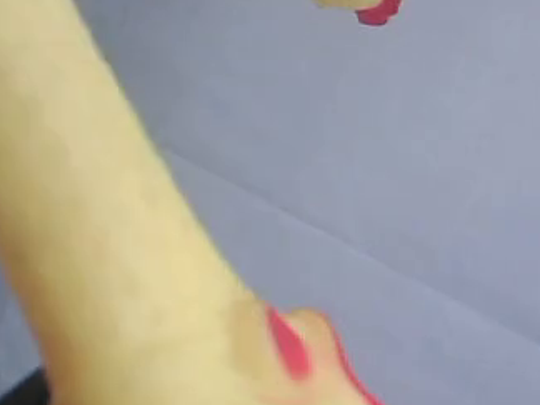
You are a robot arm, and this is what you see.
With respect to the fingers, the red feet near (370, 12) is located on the right.
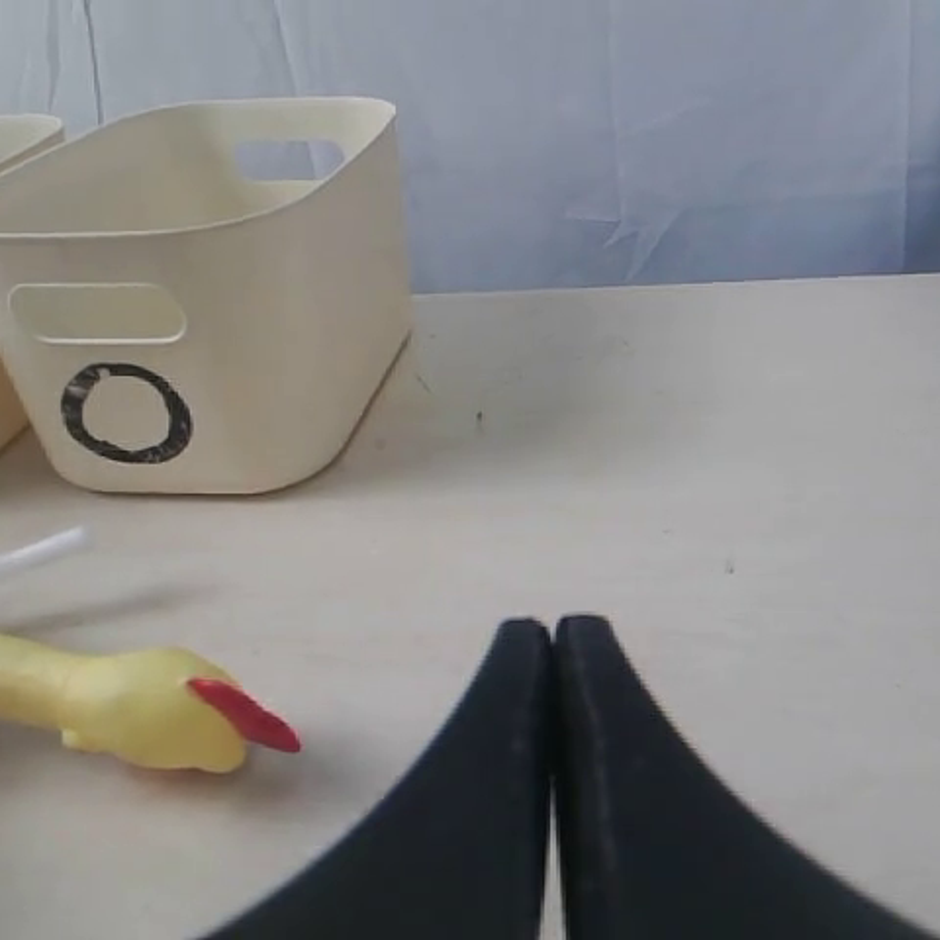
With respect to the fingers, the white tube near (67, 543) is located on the left.
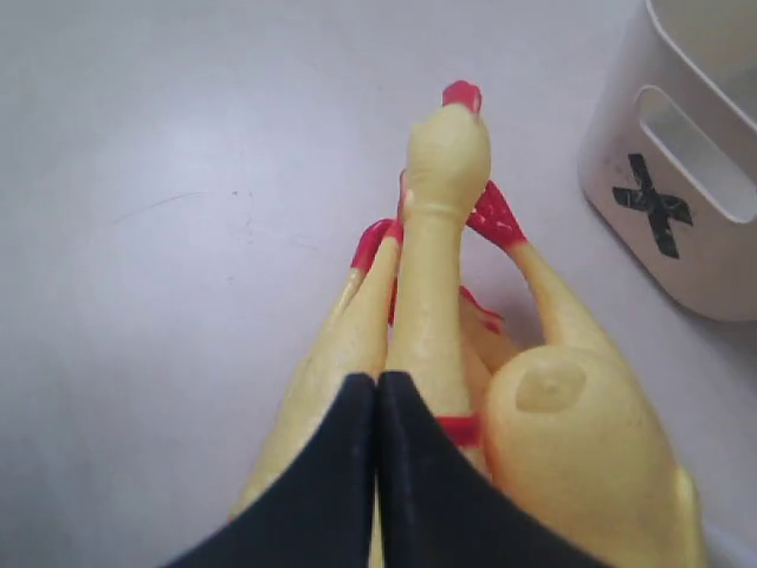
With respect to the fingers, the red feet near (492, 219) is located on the right.
